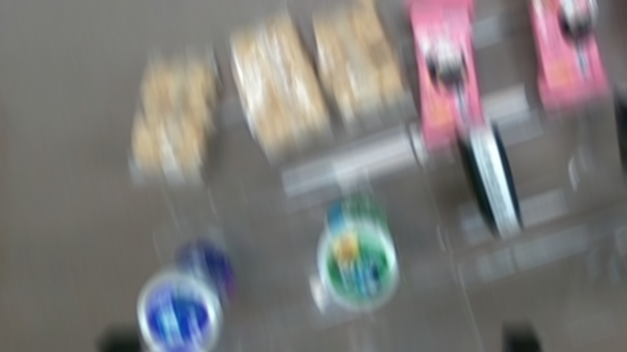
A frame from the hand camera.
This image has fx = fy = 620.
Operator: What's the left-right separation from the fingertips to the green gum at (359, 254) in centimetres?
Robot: 0.3 to the right
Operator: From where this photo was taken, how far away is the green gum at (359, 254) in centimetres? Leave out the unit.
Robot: 43.4
